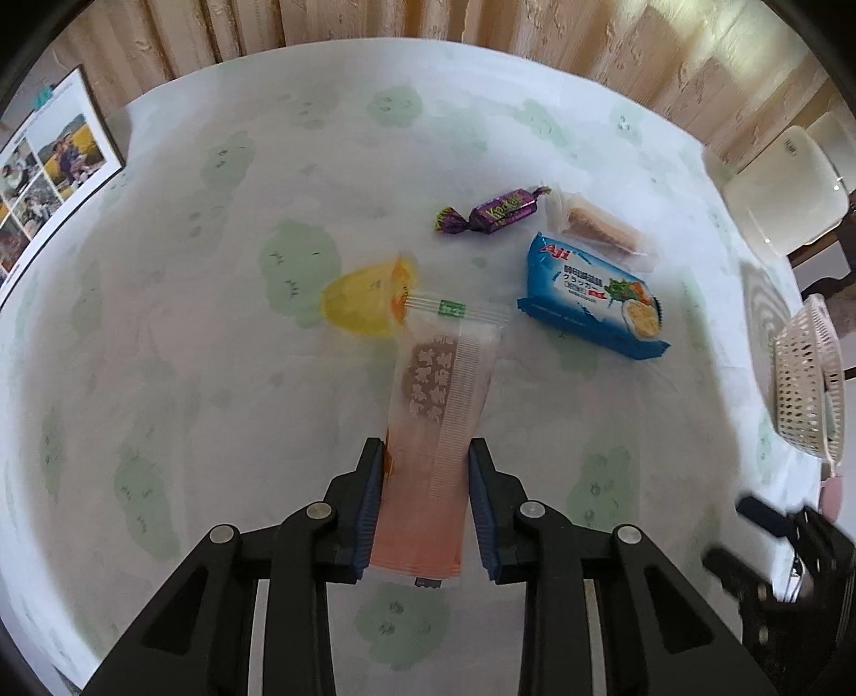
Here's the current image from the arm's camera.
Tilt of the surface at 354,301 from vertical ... 53 degrees
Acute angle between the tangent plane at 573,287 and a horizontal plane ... 6 degrees
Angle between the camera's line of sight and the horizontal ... 73 degrees
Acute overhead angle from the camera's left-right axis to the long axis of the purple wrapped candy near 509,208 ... 24 degrees
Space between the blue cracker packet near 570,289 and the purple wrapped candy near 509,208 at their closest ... 19 millimetres
